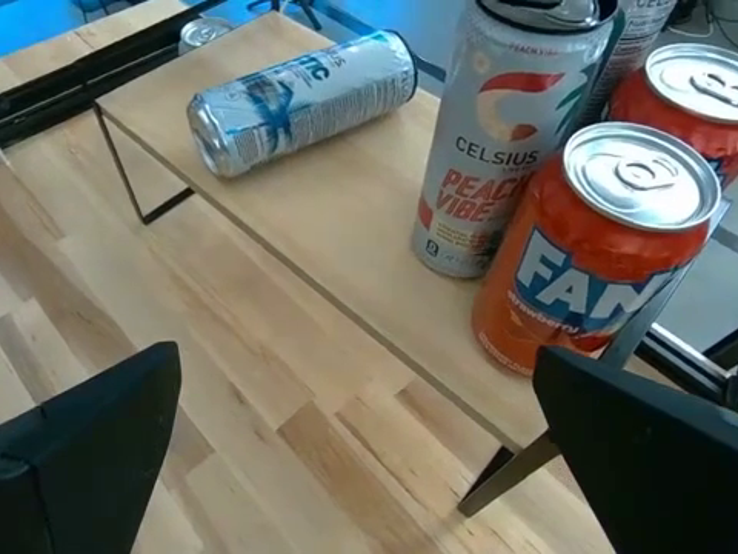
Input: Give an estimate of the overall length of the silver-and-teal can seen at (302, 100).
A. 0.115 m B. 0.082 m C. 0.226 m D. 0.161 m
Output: D. 0.161 m
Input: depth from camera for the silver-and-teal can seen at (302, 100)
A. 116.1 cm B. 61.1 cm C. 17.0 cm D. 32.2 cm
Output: D. 32.2 cm
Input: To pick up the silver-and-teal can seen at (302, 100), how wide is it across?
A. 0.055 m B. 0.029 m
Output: A. 0.055 m
